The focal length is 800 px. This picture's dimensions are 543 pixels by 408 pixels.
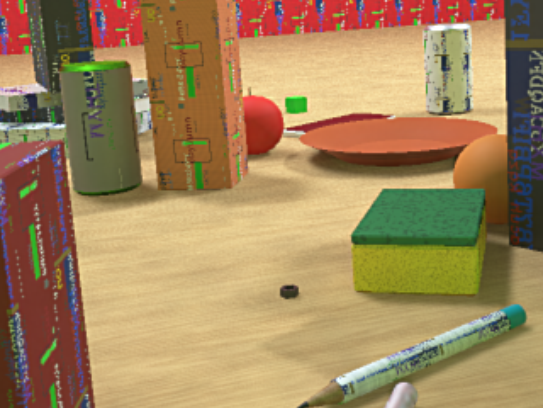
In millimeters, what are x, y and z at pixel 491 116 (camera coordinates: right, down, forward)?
(295, -117, 1046)

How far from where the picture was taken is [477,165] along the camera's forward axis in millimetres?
549

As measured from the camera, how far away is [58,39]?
0.969 m

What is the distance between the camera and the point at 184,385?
37.8 cm

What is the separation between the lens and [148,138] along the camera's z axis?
3.504 ft

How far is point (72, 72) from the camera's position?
733mm

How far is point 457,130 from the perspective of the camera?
88.5cm

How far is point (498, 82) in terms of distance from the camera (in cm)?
140.5

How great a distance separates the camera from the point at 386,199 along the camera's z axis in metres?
0.529
